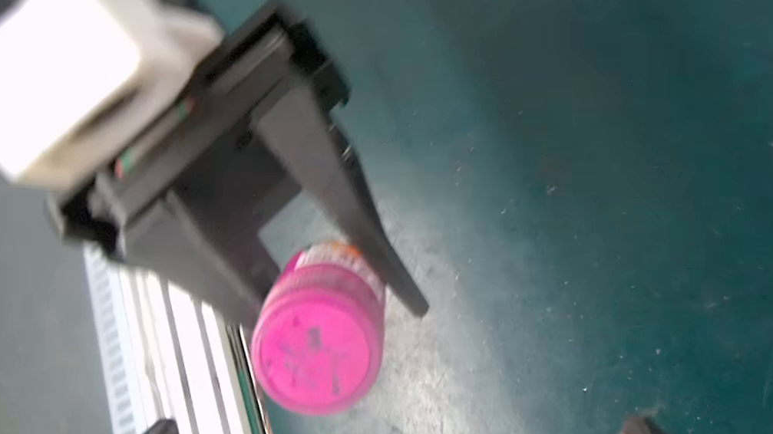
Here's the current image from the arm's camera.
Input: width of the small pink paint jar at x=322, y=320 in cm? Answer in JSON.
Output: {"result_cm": 3.2}
